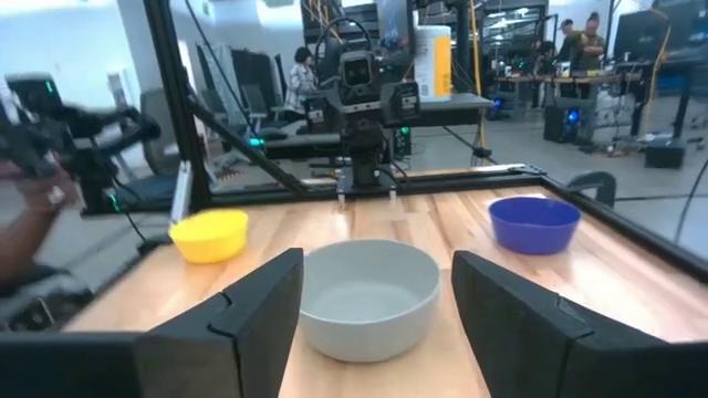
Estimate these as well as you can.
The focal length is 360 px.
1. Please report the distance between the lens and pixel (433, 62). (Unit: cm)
The depth is 109.0 cm.
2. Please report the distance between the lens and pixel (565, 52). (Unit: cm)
The depth is 413.0 cm.
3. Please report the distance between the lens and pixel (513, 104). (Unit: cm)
The depth is 488.9 cm.
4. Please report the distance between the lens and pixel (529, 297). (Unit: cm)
The depth is 7.3 cm.
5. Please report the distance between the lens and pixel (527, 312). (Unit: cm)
The depth is 6.9 cm.
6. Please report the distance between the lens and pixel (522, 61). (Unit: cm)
The depth is 449.7 cm.
